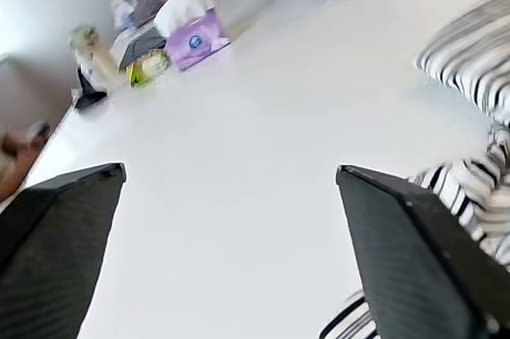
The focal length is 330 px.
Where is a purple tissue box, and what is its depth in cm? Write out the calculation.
Position in the image: (200, 38)
Endpoints: (170, 55), (219, 27)
Apparent size = √((219 - 170)² + (55 - 27)²) = 56 px
Actual size ≈ 11.8 cm
Depth = focal length · actual size / apparent size = 330 · 11.8 / 56 = 69.5 cm
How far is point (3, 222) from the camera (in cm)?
6.4
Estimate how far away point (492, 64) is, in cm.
22.3
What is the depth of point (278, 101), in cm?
42.3
